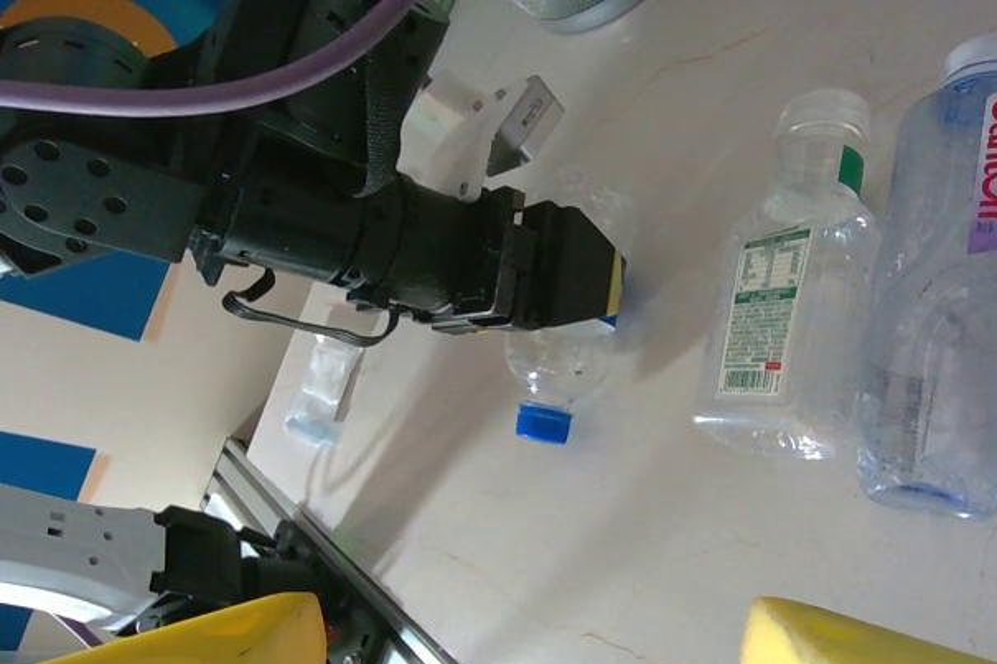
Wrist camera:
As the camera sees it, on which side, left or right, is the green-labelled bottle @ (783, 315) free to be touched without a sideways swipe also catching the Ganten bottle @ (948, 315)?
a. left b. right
a.
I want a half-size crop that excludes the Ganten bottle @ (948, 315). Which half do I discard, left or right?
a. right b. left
a.
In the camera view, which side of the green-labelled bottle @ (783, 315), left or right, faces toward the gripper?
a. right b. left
b.
